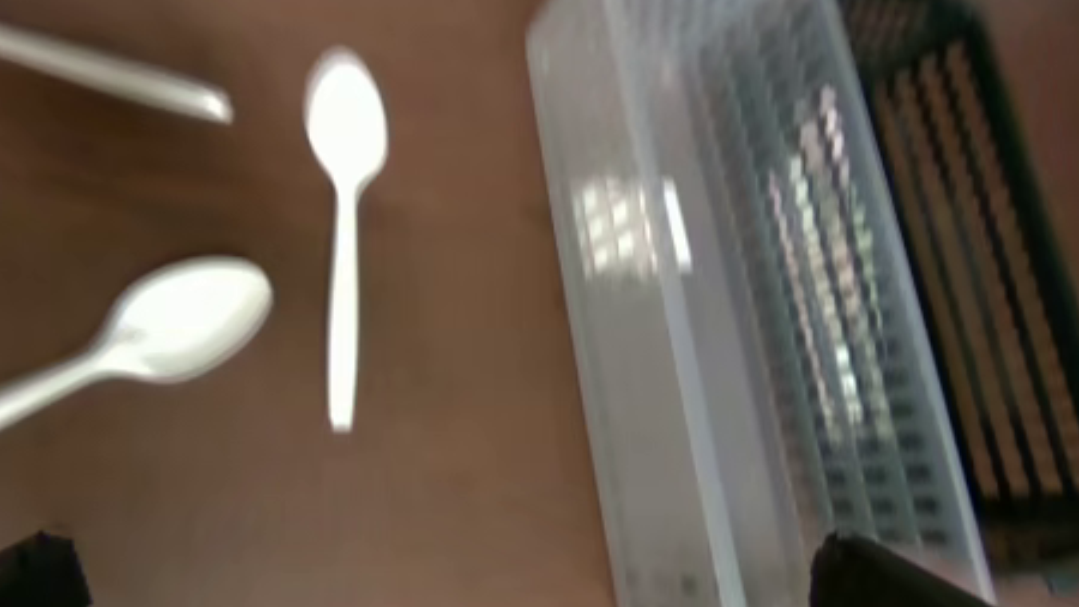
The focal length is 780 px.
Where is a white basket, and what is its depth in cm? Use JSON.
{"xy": [751, 344], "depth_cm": 39.8}
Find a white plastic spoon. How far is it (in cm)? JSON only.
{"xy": [185, 320], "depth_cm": 29.3}
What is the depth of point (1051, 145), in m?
0.577
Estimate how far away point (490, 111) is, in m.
0.382
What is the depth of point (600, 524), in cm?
34.9
